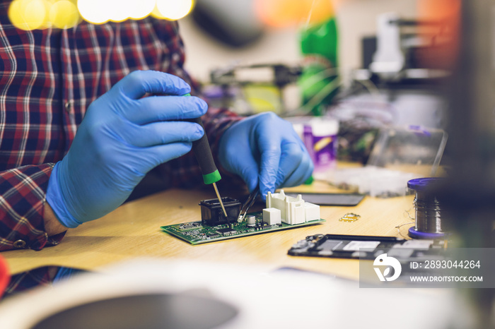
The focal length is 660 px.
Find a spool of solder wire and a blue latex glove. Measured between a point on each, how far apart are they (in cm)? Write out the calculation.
Spool of solder wire: pixel (428, 209), depth ~ 57.2 cm
Blue latex glove: pixel (123, 144), depth ~ 63.5 cm
Difference in the image plane ~ 28.1 cm
Depth difference = 63.5 - 57.2 = 6.3 cm
Straight-line distance = sqrt(difference in the image plane**2 + depth difference**2) = sqrt(28.1**2 + 6.3**2) = 28.8 cm
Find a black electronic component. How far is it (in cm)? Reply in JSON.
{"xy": [364, 247], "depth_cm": 56.1}
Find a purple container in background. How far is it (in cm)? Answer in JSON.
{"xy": [322, 142], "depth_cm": 91.0}
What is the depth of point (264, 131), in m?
0.743
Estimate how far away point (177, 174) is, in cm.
87.3
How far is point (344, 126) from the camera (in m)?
1.014
